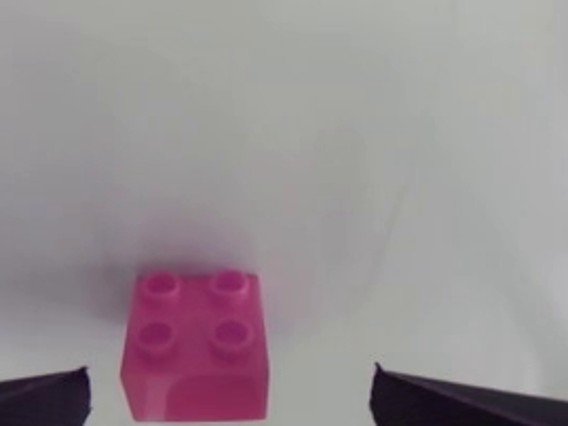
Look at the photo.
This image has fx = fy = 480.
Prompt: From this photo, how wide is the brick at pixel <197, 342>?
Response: About 0.030 m

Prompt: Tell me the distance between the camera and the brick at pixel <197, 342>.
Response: About 0.103 m

